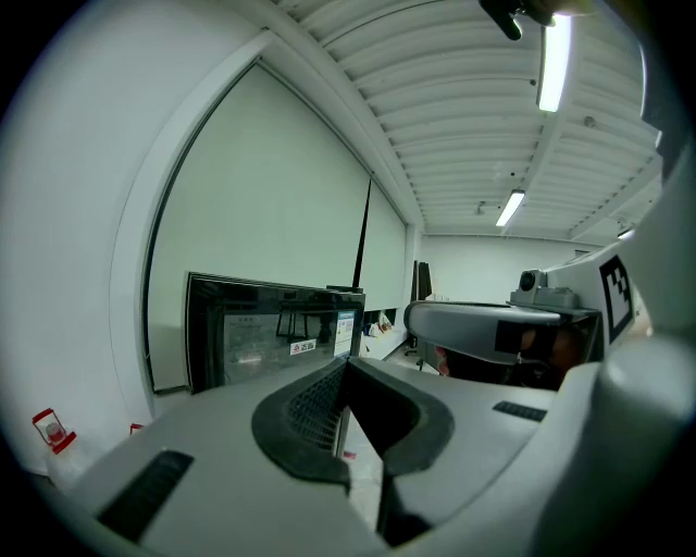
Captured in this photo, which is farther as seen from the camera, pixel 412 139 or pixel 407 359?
pixel 407 359

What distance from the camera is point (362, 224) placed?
1888mm

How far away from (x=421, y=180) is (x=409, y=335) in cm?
312.9

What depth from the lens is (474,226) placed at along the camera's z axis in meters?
3.313

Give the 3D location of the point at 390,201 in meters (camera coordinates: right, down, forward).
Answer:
(0.736, -1.274, 2.550)

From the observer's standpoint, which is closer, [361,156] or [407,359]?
[361,156]

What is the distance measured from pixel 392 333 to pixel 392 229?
5.870 feet

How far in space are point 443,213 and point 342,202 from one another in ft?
9.247

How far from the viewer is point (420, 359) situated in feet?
8.096

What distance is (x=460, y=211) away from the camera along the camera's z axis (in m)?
2.927

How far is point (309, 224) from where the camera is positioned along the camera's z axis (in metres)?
1.218

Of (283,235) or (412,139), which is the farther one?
(412,139)

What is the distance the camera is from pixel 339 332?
372mm

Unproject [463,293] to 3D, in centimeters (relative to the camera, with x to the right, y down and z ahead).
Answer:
(273.1, 35.4, 336.3)

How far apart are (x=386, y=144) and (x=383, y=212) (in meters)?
0.945

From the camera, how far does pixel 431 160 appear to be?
1.831 m

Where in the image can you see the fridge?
[272,325]

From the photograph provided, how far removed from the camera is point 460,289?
341.4 cm
